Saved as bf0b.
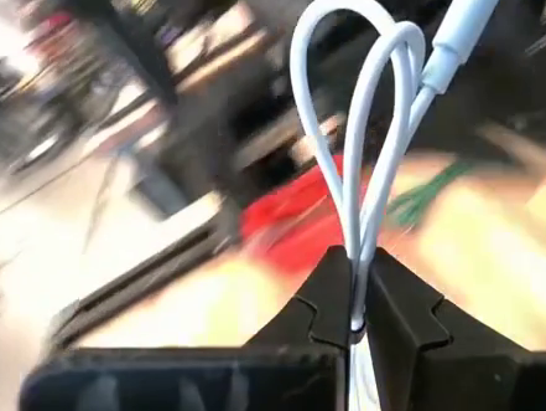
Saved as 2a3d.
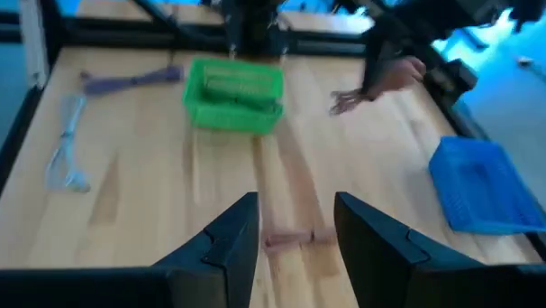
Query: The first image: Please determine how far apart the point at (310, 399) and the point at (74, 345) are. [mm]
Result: 734
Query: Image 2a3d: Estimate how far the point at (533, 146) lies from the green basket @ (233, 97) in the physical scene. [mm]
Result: 2355
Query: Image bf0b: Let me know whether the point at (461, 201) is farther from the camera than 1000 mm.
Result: No
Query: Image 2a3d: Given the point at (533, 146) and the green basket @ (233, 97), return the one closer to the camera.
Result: green basket @ (233, 97)
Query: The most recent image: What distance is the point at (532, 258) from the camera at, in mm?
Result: 431
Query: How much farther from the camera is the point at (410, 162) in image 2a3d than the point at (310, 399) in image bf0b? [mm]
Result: 469
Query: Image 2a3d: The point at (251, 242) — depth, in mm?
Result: 86
